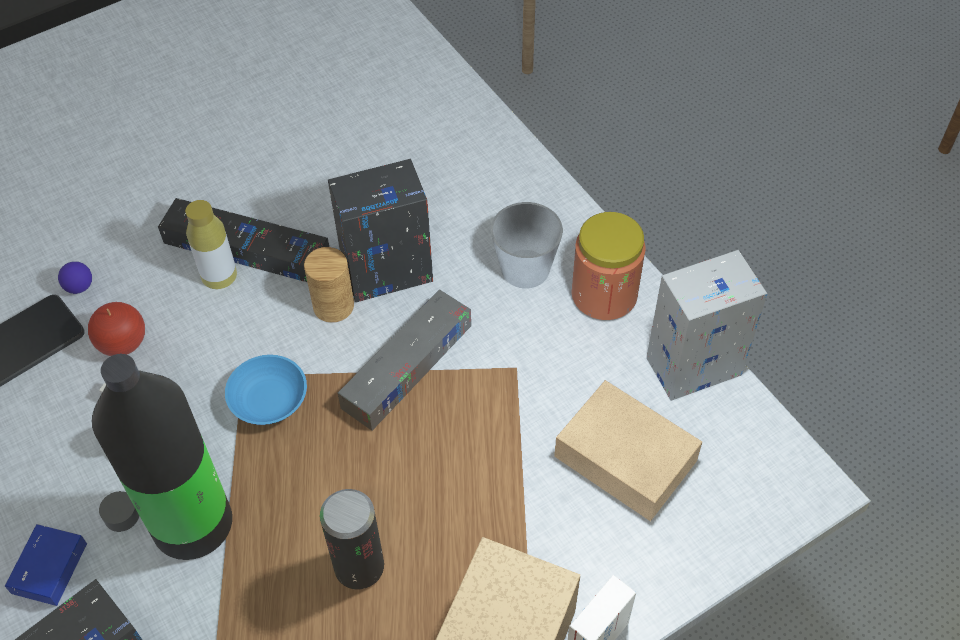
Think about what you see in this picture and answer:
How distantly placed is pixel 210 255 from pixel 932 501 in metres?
1.51

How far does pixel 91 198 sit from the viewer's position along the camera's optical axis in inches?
62.07

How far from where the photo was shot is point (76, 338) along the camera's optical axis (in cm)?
144.4

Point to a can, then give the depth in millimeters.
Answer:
(352, 538), 1157 millimeters

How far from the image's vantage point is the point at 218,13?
5.833 feet

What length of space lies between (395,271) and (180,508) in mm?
406

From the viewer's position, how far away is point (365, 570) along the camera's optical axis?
1.23 metres

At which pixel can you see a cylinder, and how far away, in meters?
(329, 284), 1.396 meters

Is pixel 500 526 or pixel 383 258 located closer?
pixel 500 526

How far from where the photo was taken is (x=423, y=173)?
5.233 feet

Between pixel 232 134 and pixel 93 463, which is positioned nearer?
pixel 93 463

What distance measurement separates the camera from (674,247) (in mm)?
2644

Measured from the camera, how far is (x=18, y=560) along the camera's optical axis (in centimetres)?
126.4

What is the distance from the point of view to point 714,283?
128.3 centimetres

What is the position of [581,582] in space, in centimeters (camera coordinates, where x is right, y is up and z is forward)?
(10.7, -27.5, 126.7)

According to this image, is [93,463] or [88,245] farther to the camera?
[88,245]

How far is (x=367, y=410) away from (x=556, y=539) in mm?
252

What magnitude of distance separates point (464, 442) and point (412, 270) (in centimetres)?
23.0

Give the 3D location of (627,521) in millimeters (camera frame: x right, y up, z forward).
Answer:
(160, -218, 1307)
